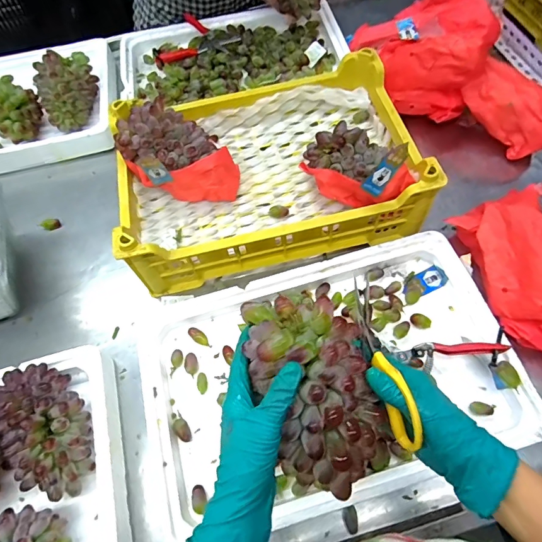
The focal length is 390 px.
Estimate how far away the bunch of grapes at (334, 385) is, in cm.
33.1
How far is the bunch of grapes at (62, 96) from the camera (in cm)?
75.5
